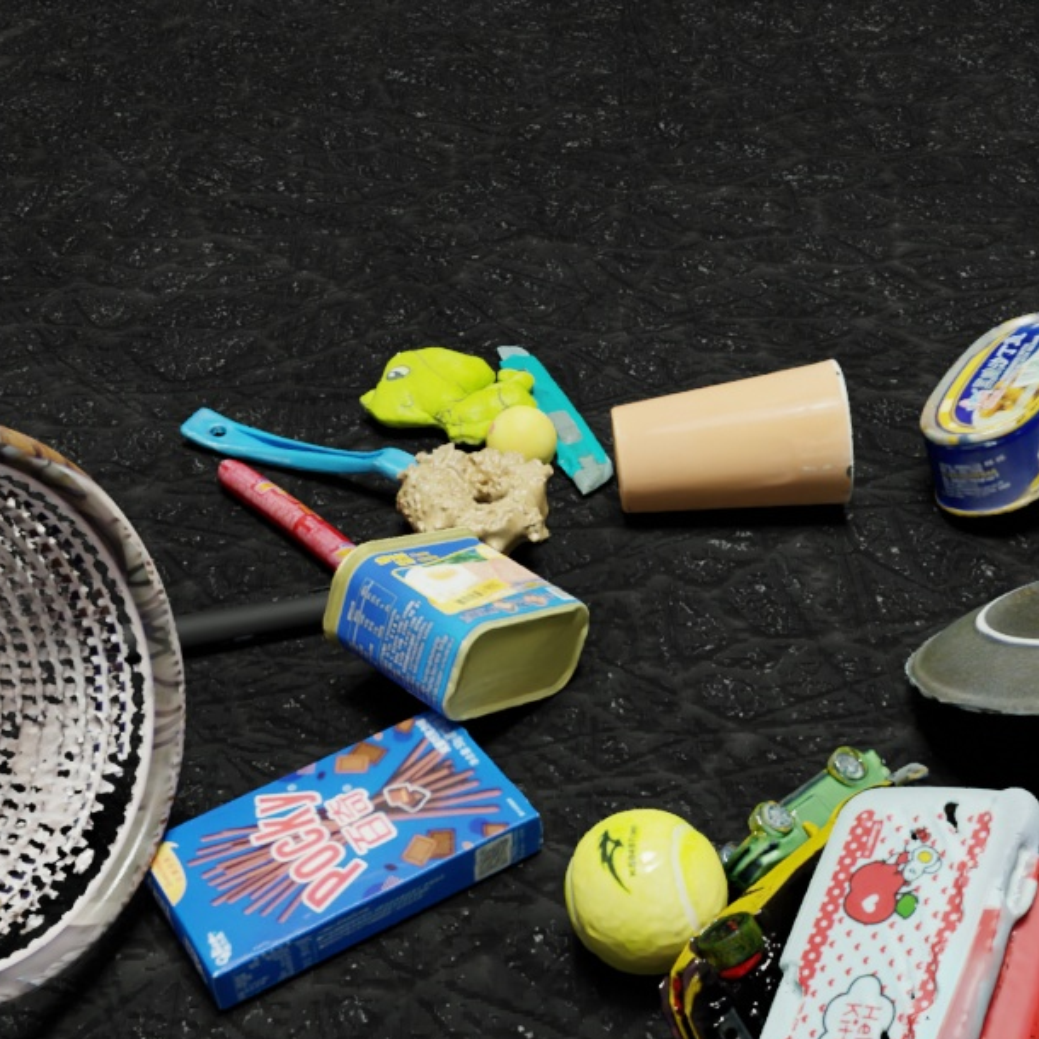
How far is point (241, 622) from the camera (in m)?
0.796
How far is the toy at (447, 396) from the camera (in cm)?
94.3
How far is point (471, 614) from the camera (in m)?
0.721
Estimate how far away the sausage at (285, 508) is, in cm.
86.9
